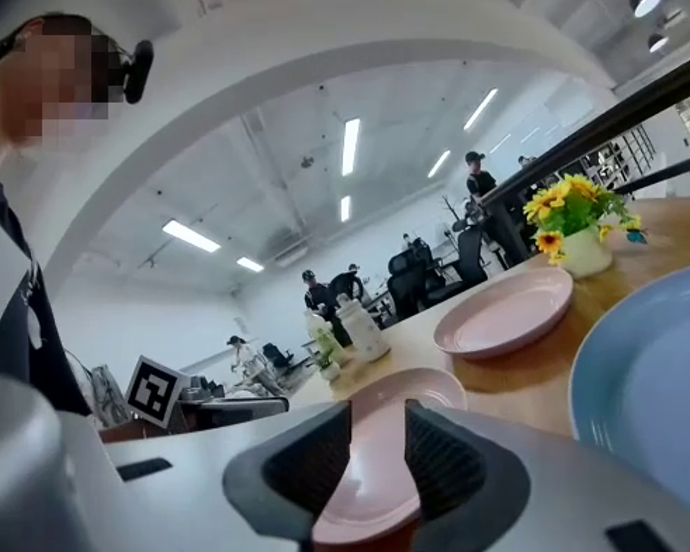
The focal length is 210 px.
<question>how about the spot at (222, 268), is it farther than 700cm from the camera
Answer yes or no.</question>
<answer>No</answer>
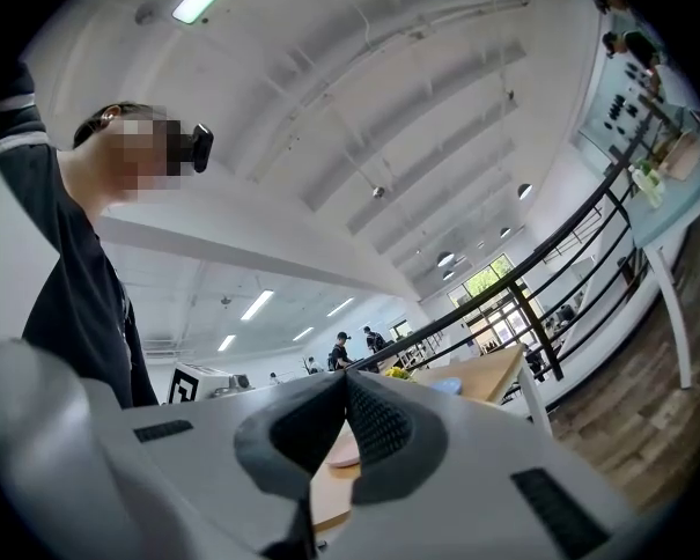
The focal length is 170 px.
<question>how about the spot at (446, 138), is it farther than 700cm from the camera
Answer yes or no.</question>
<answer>No</answer>
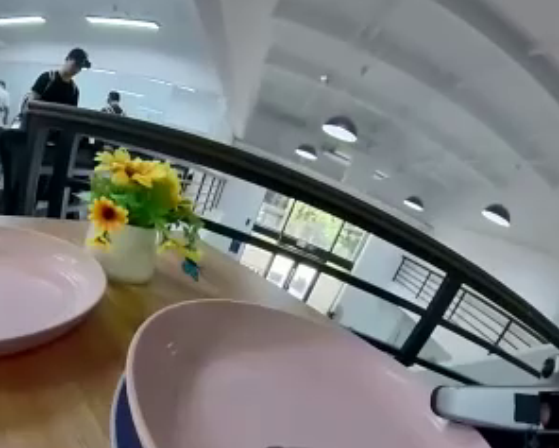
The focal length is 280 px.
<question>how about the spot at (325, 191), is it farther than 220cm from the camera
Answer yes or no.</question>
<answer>No</answer>
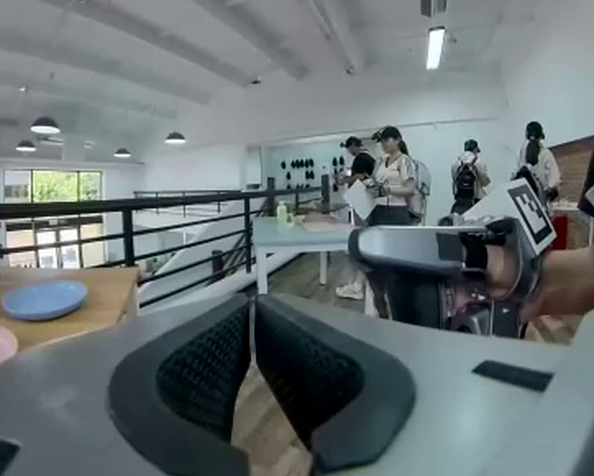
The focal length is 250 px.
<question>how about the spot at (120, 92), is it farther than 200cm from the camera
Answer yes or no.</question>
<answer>Yes</answer>
